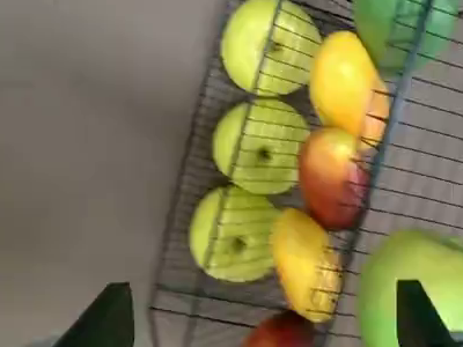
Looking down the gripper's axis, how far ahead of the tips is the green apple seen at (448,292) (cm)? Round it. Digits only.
5
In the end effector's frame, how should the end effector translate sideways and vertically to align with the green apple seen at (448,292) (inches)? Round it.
3 right, then 1 down
